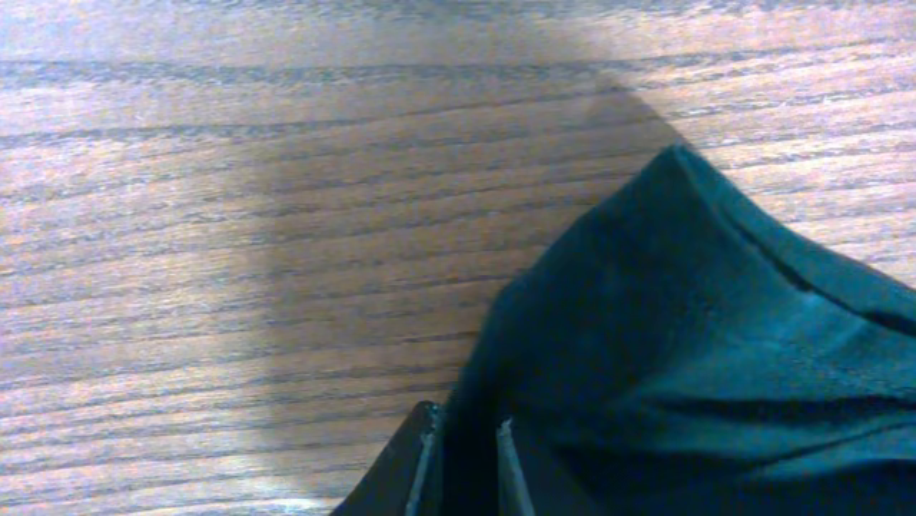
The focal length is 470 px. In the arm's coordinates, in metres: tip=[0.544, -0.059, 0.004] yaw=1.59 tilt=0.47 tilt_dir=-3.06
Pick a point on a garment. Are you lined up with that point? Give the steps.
Garment: pixel (692, 363)
Spot straight below the gripper: (459, 408)
Error right in the image ≈ 0.053 m
Error up in the image ≈ 0.010 m
Image right, in the arm's axes = (cos(yaw), sin(yaw)) = (cos(1.59), sin(1.59)) = (-0.019, 1.000)
Image up, in the arm's axes = (-sin(yaw), cos(yaw)) = (-1.000, -0.019)
Move = error right × image right + error up × image up = 0.053 × (-0.019, 1.000) + 0.010 × (-1.000, -0.019) = (-0.011, 0.053) m
Target = tip + move = (0.544, -0.059) + (-0.011, 0.053) = (0.533, -0.006) m
Length of the move = √((-0.011)² + 0.053²) = 0.054 m
Lined up (within 0.02 m)? 0.054 ≥ 0.02, so no
